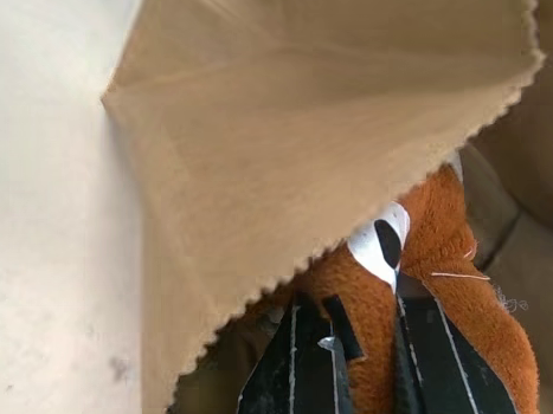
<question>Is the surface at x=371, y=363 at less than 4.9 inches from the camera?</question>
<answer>Yes</answer>
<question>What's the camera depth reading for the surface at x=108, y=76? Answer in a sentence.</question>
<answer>The distance from the camera to the surface at x=108, y=76 is 6.6 inches.</answer>
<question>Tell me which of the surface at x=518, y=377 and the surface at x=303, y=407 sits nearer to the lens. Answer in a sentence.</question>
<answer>Of the two, the surface at x=518, y=377 and the surface at x=303, y=407, the one nearest the camera is the surface at x=303, y=407.</answer>
